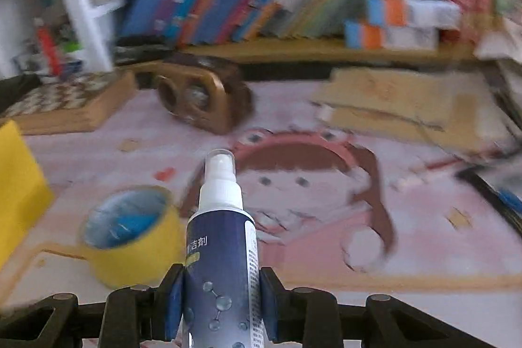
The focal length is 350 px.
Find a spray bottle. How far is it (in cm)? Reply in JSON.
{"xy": [221, 278], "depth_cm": 12.1}
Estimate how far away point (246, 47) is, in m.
0.566
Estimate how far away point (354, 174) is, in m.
0.325
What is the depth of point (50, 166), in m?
0.475
